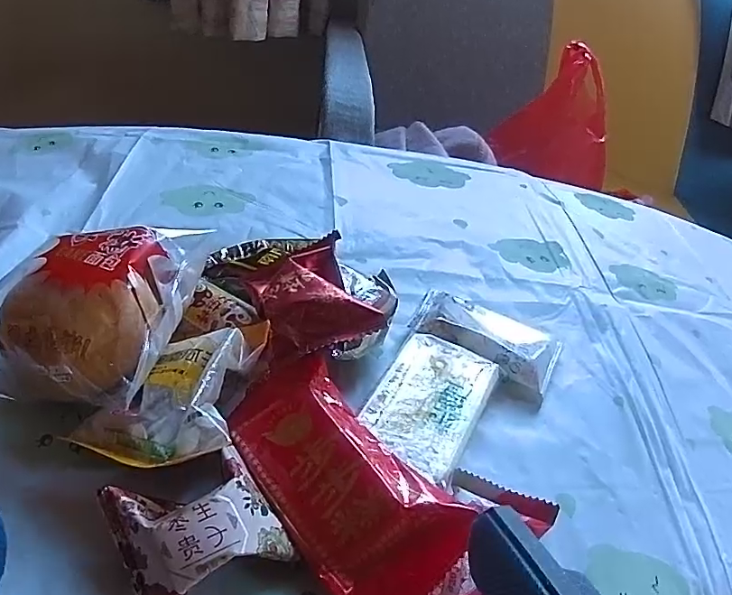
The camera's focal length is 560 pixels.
Input: Estimate, in the real 3D scene, the distance from the spot at pixel [172, 48] to the spot at pixel [156, 544].
Output: about 137.7 cm
Input: Point to a red plastic bag, then give the depth in centimeters.
Output: [556, 122], 71.2 cm
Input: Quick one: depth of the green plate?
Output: not in frame
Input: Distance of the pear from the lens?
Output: can't see any pear
Input: How far away does the long red packet at [357, 528] sit from the point where this was shot?
Output: about 18.2 cm
Input: What distance is the spot at pixel [353, 329] from the camera at?
Output: about 23.2 cm
Input: Find the table and give the pixel.
Output: [646, 348]
